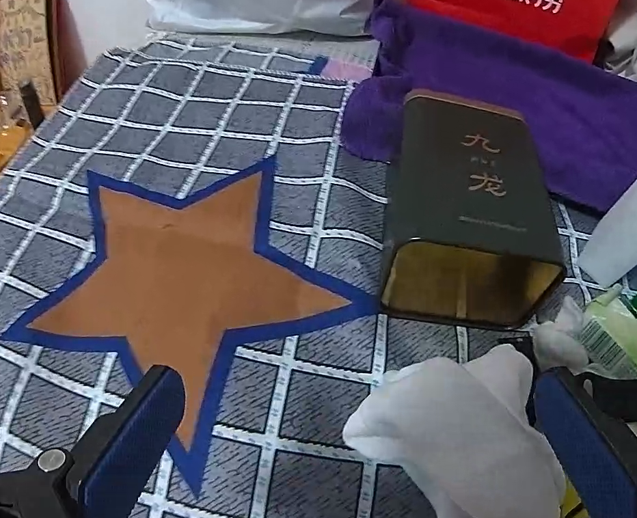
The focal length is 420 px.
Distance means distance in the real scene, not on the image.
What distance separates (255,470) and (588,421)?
13.2cm

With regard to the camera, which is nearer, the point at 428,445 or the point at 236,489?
the point at 428,445

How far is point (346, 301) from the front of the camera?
21.1cm

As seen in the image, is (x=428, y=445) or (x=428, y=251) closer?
(x=428, y=445)

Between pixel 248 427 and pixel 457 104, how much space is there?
202mm

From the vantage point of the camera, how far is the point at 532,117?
0.327m

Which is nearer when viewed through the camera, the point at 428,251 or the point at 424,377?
the point at 424,377

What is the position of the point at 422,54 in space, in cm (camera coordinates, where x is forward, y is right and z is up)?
(37.2, 10.0, 20.3)

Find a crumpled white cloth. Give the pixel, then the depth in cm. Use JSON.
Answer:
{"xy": [463, 447], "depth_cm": 11.0}

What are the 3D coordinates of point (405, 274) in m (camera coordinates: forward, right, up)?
(0.182, 0.038, -0.007)

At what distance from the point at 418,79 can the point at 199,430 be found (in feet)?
1.071

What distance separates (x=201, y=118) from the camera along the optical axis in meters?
0.294

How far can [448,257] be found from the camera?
0.549ft

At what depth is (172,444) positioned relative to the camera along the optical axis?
0.163 m

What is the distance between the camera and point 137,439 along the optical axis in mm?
84

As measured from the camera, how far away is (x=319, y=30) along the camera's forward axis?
0.367 metres

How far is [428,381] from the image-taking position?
116 millimetres

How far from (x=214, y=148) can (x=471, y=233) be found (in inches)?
7.35
